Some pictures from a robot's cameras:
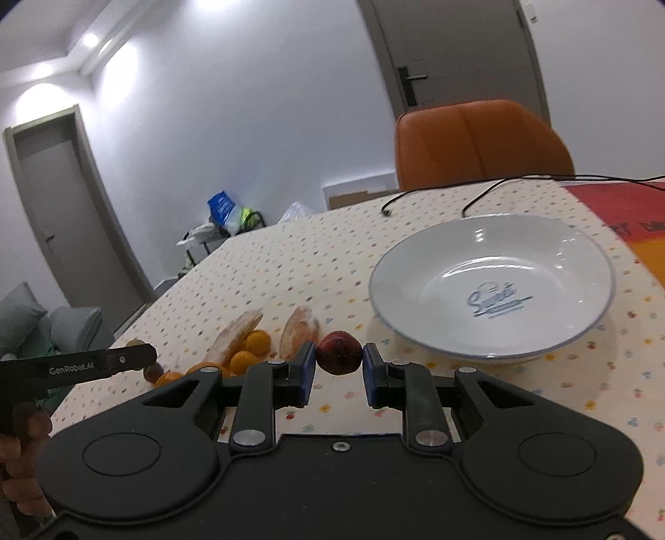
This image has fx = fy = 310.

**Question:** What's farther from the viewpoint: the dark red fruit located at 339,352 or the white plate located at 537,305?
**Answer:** The white plate.

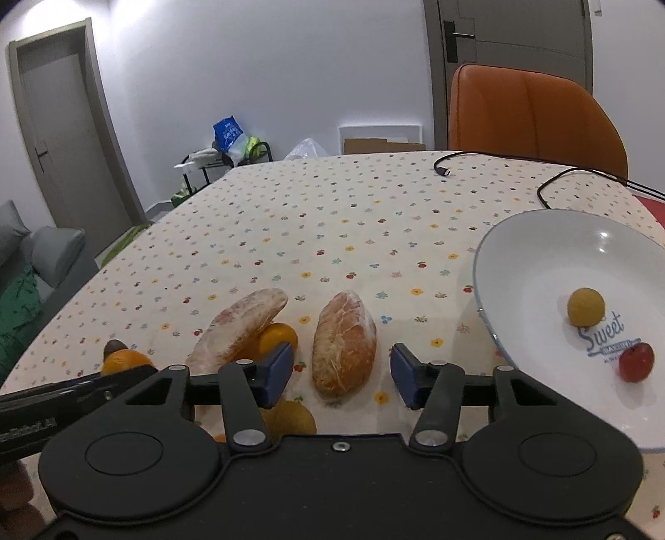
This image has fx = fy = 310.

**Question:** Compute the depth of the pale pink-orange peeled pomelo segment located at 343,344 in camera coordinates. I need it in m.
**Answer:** 0.163 metres.

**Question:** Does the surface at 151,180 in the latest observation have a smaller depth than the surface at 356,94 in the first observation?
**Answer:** No.

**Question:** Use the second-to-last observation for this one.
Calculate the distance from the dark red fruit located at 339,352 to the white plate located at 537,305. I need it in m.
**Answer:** 0.182 metres.

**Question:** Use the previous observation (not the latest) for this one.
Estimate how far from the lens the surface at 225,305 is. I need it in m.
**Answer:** 0.387 metres.

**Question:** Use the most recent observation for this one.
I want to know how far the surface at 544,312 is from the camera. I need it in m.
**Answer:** 0.171 metres.

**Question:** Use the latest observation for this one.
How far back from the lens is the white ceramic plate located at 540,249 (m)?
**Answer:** 0.197 metres.

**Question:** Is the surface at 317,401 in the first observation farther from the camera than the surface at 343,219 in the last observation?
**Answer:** No.

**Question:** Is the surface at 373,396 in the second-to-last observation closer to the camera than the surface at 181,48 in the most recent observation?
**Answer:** Yes.

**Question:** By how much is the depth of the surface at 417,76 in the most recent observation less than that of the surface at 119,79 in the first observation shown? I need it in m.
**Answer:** 0.335 metres.

